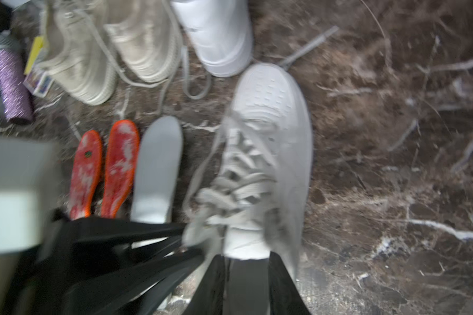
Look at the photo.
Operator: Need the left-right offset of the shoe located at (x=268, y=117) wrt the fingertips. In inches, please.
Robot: right: 1.0 inches
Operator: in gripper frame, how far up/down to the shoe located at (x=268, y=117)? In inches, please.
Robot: up: 1.7 inches
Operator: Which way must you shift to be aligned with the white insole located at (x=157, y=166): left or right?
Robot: left
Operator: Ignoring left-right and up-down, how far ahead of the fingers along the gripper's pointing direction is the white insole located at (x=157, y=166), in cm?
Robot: 17.8 centimeters
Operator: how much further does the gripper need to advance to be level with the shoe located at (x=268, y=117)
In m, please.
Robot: 0.123 meters
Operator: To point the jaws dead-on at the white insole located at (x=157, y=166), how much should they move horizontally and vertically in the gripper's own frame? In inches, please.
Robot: left: 5.3 inches, down: 1.6 inches
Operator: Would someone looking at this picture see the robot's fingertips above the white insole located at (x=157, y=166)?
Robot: no
